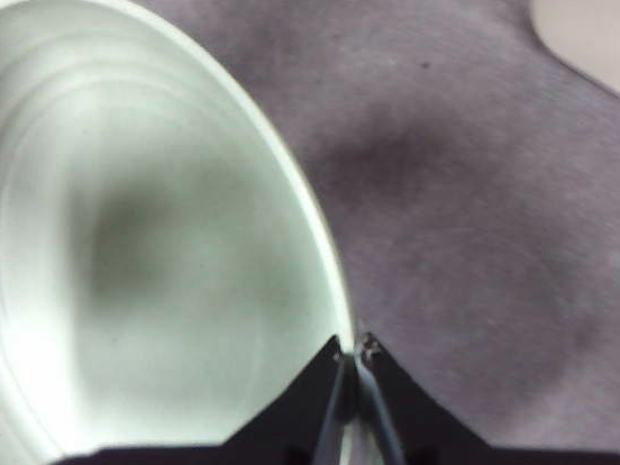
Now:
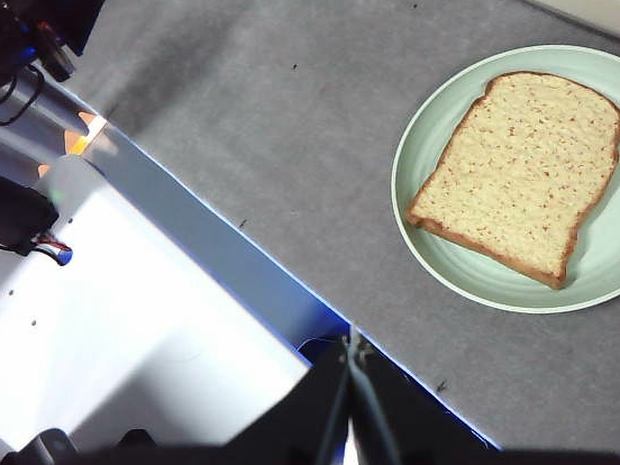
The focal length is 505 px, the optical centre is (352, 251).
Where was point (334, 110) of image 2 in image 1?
hidden
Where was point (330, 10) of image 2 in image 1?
[304, 61]
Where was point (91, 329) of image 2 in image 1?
out of view
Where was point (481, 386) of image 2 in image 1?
out of view
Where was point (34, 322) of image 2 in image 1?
out of view
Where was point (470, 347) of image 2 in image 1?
out of view
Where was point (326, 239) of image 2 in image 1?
hidden
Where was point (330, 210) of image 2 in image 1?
hidden
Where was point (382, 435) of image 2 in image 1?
on the gripper
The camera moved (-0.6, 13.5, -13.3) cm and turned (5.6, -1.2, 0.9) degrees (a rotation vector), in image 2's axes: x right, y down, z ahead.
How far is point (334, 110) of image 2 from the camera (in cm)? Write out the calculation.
In image 1: hidden, so can't triangulate
Estimated depth ≈ 44.7 cm
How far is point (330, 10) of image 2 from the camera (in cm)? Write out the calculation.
In image 1: (304, 61)
Lens distortion: small
Corrected for the turn = (304, 61) rotated by (-5.6, 1.2, -0.9) degrees = (313, 116)
Parallax in y = 116 - 10 = 106 px
Pixels from centre = 116 - 251 = -135 px
Depth = (focal length · move down - pixels from centre · move ahead) / parallax = (505 · 13.5 - (-135) · (-13.3)) / 106 = (6817.5 - 1795.5) / 106 = 5022 / 106 = 47.4 cm
